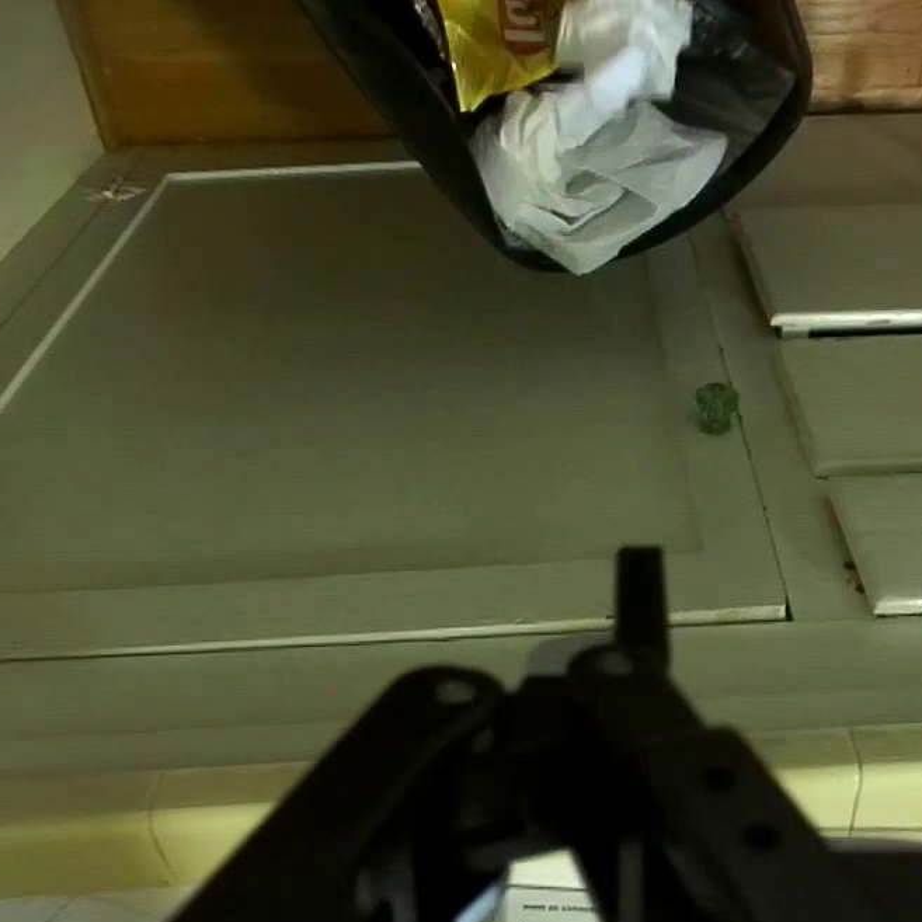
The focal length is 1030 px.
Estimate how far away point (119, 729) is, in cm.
46.1
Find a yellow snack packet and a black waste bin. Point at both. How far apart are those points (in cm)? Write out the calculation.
Yellow snack packet: at (494, 49), depth ≈ 54.9 cm
Black waste bin: at (409, 111), depth ≈ 57.2 cm
Offset across the image ≈ 5.6 cm
Depth offset = 57.2 - 54.9 = 2.3 cm
Total distance = sqrt(offset across the image^2 + depth offset^2) = sqrt(5.6^2 + 2.3^2) = 6.1 cm
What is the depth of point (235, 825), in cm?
42.1
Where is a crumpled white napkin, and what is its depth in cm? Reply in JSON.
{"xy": [594, 166], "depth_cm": 58.5}
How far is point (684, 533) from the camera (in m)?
0.573
